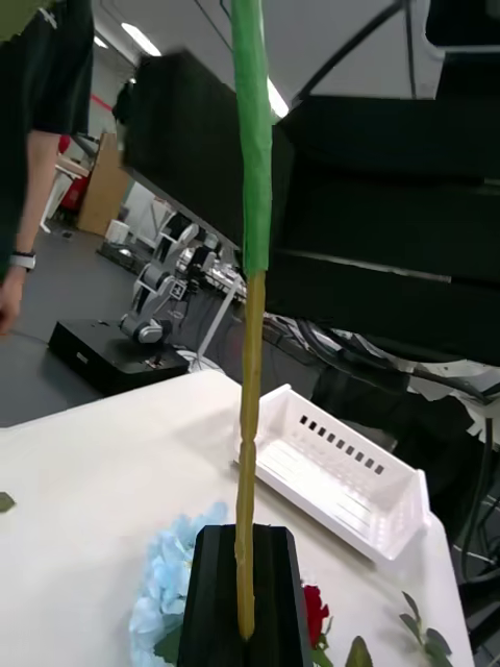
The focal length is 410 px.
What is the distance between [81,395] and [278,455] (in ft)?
5.104

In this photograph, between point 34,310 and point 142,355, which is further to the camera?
point 34,310

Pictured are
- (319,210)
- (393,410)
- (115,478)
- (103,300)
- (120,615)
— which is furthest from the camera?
(103,300)

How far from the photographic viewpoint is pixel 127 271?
5.060 meters

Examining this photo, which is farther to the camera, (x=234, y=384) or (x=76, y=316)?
(x=76, y=316)

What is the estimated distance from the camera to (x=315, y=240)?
0.121m

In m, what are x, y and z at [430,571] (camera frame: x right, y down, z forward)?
(0.344, 0.448, 0.760)

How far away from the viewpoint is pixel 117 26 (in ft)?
16.618

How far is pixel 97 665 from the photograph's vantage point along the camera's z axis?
36.0cm

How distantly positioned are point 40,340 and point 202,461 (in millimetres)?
2075

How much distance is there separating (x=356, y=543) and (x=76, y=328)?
82.30 inches

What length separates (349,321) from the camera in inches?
4.77

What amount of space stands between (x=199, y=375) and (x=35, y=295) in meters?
2.454

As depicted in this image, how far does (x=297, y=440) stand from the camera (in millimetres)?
970

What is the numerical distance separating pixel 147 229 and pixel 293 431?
596.6 centimetres

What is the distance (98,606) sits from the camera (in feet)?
1.338

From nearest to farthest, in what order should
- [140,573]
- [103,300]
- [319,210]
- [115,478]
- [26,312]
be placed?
[319,210]
[140,573]
[115,478]
[26,312]
[103,300]

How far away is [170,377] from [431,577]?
6.646ft

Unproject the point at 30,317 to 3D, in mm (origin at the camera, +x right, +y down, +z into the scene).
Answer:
(-1417, -108, 2653)

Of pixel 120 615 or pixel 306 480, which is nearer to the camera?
pixel 120 615

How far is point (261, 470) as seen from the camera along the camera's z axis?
0.733 m

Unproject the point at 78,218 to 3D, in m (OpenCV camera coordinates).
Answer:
(-2.419, -1.654, 5.817)

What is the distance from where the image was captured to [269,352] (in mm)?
4821
